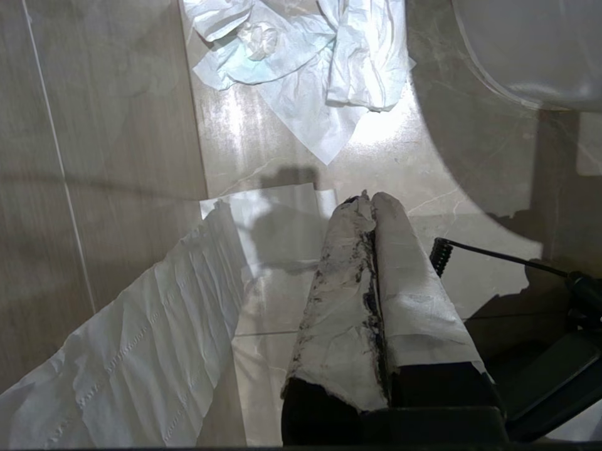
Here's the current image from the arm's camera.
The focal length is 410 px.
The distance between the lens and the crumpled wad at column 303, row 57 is 51.9 centimeters.
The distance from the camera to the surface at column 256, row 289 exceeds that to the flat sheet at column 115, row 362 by 42.3 centimeters.
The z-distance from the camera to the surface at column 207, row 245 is 36.6 centimeters.
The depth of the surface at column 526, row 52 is 41.3 centimeters.
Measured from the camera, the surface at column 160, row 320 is 22.1 centimeters away.
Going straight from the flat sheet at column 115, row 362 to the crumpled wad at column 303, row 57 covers 44.8 centimeters.
